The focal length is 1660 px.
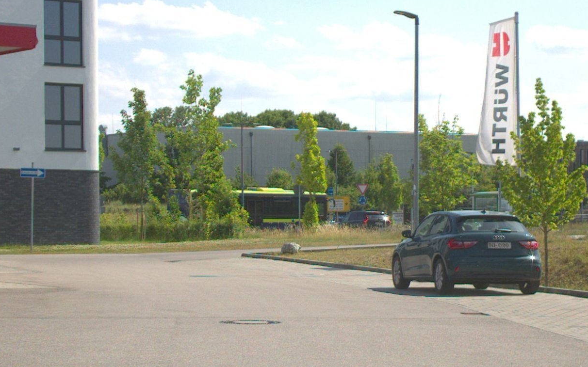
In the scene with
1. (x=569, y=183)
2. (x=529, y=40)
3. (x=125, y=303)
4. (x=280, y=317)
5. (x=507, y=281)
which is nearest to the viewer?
(x=280, y=317)

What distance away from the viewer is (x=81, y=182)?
2472 inches

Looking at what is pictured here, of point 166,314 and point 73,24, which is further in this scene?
point 73,24

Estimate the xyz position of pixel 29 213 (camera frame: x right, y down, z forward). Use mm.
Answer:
(-9781, 1087, 61476)

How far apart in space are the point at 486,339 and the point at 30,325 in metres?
5.49

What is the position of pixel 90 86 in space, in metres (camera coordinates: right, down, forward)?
(-7.77, -3.69, 63.60)

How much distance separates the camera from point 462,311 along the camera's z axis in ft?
73.8

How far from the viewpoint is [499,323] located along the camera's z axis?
20.8 metres

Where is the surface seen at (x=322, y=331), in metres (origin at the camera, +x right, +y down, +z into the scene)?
(0.33, 1.71, 19.26)

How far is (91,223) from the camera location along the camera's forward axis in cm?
6298

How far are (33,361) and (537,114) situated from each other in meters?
26.2

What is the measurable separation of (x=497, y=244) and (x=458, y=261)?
0.75m

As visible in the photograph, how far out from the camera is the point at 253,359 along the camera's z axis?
1578 centimetres

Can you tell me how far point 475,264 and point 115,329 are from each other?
30.6 feet

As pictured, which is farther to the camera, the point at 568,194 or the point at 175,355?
the point at 568,194

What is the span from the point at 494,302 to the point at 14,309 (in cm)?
726

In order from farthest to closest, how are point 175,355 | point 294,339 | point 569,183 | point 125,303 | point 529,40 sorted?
point 529,40
point 569,183
point 125,303
point 294,339
point 175,355

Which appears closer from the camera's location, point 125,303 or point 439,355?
point 439,355

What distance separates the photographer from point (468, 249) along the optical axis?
2744 centimetres

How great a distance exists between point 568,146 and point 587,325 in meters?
19.5

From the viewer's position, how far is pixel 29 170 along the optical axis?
61562mm

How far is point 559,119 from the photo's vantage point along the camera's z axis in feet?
133

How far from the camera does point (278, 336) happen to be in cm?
1854
